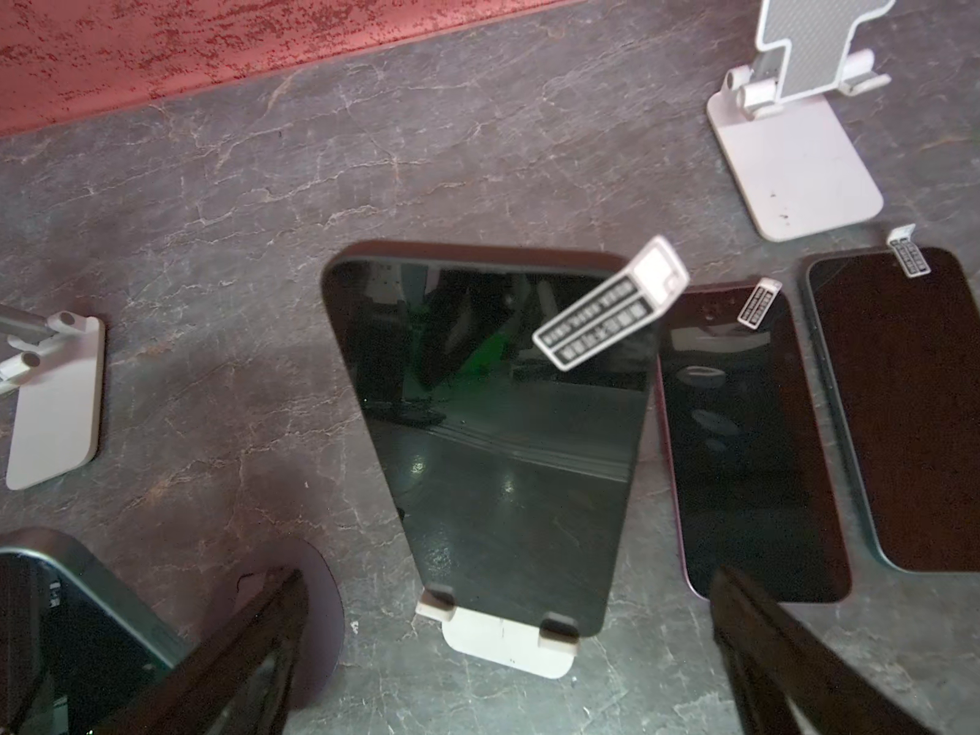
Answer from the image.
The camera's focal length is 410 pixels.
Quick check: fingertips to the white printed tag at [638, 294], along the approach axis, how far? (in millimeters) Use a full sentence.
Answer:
Projected onto the approach axis, the distance from the fingertips to the white printed tag at [638, 294] comes to 6 mm.
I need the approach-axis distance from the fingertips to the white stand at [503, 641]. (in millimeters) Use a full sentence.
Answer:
Projected onto the approach axis, the distance from the fingertips to the white stand at [503, 641] comes to 60 mm.
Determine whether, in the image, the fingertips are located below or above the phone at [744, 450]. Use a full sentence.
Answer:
In the image, the fingertips are below the phone at [744, 450].
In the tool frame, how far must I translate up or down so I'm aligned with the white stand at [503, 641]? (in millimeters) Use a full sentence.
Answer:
The up/down move of the end effector in its own frame that lines it up with the white stand at [503, 641] is 116 mm down.
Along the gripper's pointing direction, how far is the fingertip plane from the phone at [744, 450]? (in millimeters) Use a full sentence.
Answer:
The axial distance from the jaws to the phone at [744, 450] is 105 mm.
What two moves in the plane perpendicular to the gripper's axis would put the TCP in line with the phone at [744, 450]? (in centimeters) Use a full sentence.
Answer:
The alignment correction needed for the phone at [744, 450] in gripper coordinates is 12.0 cm right and 4.2 cm down.
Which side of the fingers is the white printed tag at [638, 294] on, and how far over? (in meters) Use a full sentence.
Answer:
With respect to the gripper tips, the lateral displacement of the white printed tag at [638, 294] is 0.023 m right.
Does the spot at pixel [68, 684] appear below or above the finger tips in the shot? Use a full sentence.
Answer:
The spot at pixel [68, 684] appears below the finger tips in the shot.
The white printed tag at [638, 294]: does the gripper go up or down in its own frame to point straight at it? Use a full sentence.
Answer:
To aim directly at the white printed tag at [638, 294], the end effector must shift, in its own frame, up.
